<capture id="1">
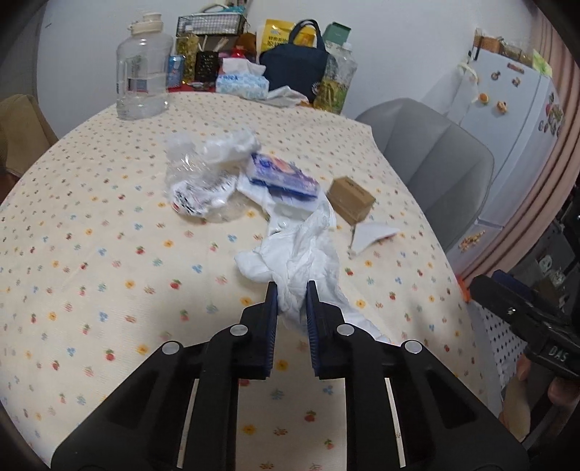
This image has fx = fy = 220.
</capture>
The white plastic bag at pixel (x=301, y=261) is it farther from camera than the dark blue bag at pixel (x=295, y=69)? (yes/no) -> No
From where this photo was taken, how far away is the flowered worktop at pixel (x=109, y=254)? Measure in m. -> It's 0.137 meters away.
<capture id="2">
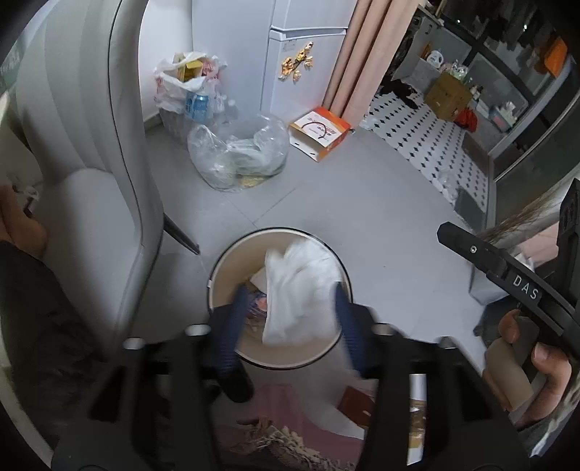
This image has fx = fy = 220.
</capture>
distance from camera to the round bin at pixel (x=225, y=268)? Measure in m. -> Its depth is about 0.374 meters.
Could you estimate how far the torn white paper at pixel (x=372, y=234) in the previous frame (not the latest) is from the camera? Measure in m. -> Roughly 0.226 meters.
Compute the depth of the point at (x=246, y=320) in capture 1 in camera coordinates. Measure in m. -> 0.083 meters.
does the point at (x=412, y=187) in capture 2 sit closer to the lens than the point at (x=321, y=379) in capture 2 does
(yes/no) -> No
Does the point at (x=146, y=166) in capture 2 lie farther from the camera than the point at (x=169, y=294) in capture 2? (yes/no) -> No
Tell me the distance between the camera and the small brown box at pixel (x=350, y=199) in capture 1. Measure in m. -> 0.222 meters.
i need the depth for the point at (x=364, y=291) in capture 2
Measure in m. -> 0.808 meters.
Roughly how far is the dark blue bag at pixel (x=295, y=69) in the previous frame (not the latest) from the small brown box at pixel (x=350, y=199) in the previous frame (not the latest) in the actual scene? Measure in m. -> approx 0.548 meters
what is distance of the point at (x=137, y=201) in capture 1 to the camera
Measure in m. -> 0.182 meters or so.
